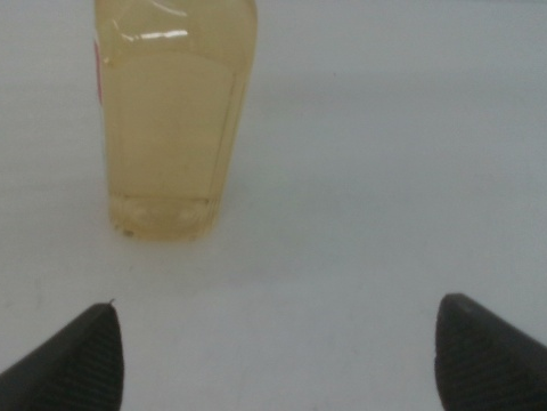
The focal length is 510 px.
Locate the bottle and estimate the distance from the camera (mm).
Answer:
[174, 126], 208 mm

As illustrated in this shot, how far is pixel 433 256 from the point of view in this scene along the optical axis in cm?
31.1

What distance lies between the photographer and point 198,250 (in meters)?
0.281

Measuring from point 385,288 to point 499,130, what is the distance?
17.9cm

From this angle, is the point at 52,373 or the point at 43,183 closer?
the point at 52,373

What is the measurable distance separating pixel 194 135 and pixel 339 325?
128mm

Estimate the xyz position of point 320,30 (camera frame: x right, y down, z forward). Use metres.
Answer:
(0.038, -0.142, 0.422)

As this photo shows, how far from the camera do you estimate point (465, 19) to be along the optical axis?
474 millimetres

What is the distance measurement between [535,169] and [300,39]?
200 mm

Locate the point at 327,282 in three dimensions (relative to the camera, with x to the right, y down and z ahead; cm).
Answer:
(3.0, 4.3, 28.6)

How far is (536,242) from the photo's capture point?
0.334m

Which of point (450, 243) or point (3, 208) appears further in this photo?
point (450, 243)

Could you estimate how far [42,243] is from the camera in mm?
264

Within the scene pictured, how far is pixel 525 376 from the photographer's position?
0.271ft

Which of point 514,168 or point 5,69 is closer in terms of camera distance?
point 5,69

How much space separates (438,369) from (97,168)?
0.781 ft

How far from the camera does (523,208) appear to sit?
349mm

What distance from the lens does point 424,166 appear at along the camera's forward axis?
1.161ft
